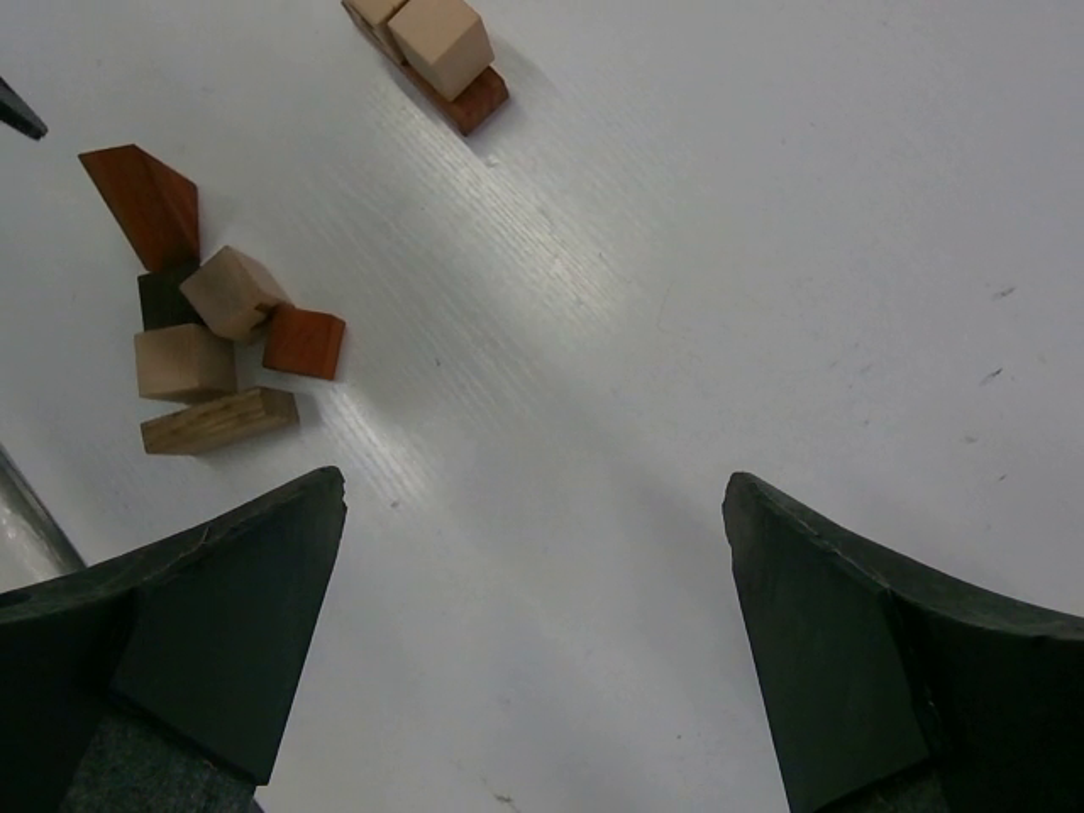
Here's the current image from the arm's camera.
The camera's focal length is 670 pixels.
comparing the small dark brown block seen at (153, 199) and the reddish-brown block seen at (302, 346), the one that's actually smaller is the reddish-brown block.
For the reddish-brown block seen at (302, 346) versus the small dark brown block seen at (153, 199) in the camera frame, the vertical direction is down.
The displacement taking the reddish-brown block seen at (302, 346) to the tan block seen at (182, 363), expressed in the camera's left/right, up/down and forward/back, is 2 inches to the left, 0 inches down and 0 inches back.
